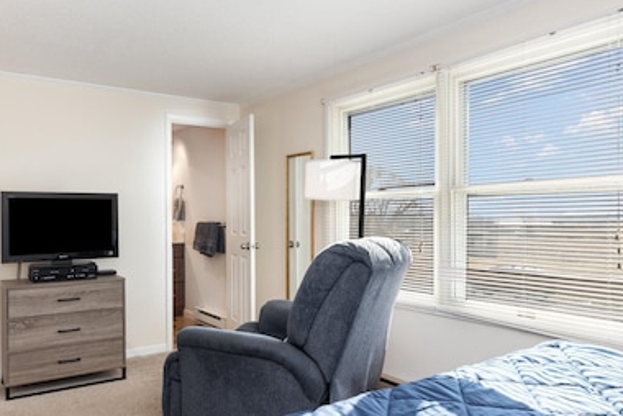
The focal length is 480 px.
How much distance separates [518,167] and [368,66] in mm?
1318

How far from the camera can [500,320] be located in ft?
9.34

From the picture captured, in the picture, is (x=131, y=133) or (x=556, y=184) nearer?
(x=556, y=184)

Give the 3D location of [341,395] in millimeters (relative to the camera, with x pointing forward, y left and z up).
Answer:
(2112, -119, -808)

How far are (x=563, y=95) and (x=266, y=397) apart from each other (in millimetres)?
2113

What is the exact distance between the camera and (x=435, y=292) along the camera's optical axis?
3.23 metres

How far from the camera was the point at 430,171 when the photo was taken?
3.33 m

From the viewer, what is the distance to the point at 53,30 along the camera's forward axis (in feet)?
8.83

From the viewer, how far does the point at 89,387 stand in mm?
3254

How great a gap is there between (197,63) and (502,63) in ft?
6.48

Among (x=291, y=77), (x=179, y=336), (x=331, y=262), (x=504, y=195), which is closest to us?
(x=331, y=262)

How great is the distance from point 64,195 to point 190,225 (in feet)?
7.77

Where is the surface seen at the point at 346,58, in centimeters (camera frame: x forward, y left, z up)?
(356, -23, 108)

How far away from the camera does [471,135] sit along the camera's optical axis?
3097mm

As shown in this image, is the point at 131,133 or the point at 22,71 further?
the point at 131,133

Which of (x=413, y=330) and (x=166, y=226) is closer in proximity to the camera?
(x=413, y=330)

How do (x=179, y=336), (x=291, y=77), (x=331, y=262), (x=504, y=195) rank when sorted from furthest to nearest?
(x=291, y=77) → (x=504, y=195) → (x=179, y=336) → (x=331, y=262)

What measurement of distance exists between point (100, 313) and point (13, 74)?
77.7 inches

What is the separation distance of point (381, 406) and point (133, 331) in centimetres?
320

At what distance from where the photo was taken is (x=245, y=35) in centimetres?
299

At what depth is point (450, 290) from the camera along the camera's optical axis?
314 centimetres

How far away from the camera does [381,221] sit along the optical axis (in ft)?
11.9

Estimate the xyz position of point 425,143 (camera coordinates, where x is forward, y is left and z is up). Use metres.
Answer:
(3.35, -0.73, 0.43)
